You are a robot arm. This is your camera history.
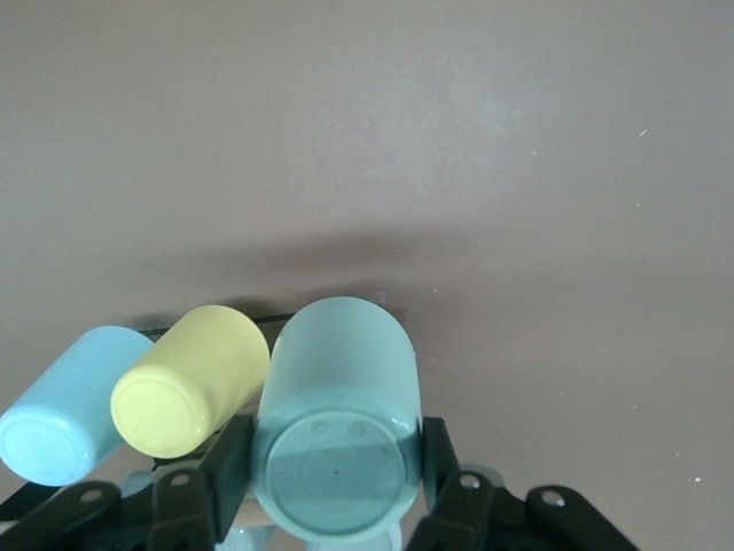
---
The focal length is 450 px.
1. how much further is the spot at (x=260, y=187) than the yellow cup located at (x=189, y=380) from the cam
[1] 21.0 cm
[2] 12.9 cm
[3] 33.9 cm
2
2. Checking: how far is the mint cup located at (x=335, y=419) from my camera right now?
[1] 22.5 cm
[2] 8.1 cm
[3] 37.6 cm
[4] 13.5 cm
4
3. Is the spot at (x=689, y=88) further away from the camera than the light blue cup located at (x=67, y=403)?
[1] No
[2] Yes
2
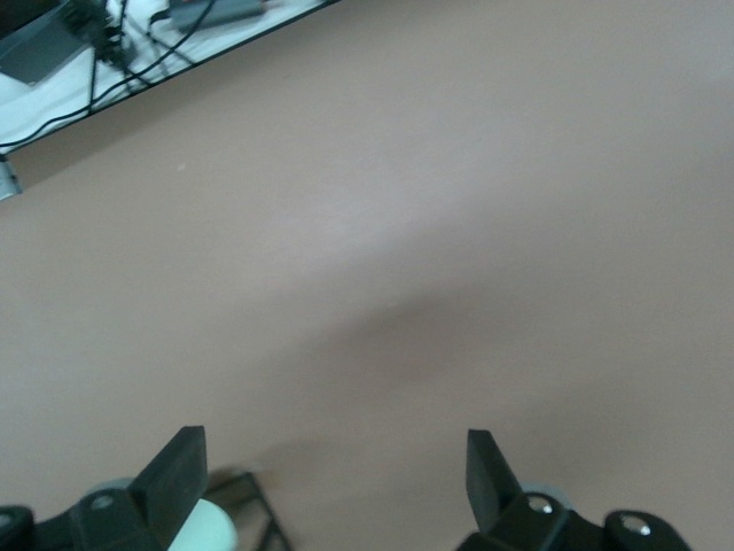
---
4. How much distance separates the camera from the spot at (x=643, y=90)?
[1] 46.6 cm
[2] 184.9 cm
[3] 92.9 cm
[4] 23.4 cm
1
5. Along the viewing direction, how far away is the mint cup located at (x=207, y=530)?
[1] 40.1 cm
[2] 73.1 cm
1
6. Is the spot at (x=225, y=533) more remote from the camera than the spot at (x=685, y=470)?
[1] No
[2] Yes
1
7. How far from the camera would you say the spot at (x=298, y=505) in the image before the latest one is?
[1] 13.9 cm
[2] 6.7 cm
1
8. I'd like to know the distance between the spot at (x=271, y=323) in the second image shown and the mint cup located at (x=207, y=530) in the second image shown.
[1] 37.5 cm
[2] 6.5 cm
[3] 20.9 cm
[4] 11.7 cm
3
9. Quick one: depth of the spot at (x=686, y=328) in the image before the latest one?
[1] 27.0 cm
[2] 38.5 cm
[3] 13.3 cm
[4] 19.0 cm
2
